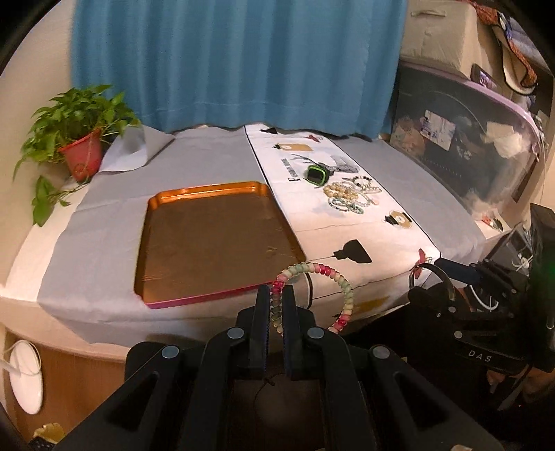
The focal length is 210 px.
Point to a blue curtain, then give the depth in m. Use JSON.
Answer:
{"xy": [235, 62], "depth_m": 0.521}

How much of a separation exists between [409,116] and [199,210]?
2.968 feet

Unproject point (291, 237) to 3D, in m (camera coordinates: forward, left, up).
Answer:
(0.343, -0.025, -0.003)

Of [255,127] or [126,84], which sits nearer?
[126,84]

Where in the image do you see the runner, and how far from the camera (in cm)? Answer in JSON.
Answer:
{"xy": [350, 222], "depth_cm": 40.3}

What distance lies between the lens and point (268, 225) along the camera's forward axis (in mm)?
376

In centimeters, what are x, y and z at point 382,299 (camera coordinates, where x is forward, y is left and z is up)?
(38.3, -21.7, -13.0)

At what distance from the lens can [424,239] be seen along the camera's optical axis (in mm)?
392

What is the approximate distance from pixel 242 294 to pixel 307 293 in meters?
0.093

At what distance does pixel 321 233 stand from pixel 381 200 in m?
0.229

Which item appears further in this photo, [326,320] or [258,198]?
[258,198]

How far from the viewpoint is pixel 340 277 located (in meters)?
0.132

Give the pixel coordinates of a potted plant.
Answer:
[78, 138]

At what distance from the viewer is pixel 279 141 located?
68.2 centimetres

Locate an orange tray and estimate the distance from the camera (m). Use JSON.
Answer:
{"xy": [211, 239], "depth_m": 0.339}

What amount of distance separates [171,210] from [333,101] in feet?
2.194

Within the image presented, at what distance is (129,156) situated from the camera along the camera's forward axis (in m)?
0.517

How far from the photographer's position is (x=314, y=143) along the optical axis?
27.81 inches

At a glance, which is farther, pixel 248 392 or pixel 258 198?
pixel 248 392

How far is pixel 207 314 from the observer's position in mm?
266

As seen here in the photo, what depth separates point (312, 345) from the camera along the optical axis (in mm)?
73
